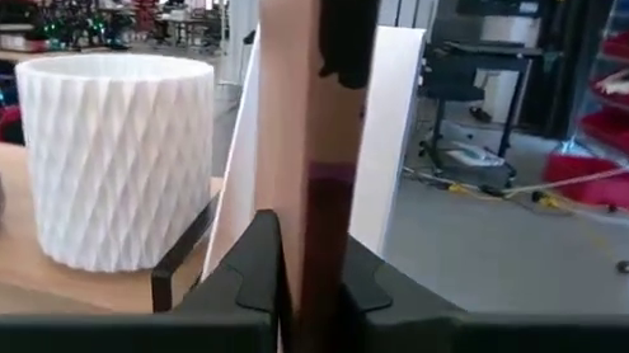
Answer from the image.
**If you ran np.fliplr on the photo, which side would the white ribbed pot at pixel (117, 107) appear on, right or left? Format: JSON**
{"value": "right"}

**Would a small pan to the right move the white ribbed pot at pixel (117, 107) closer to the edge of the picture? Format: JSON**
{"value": "yes"}

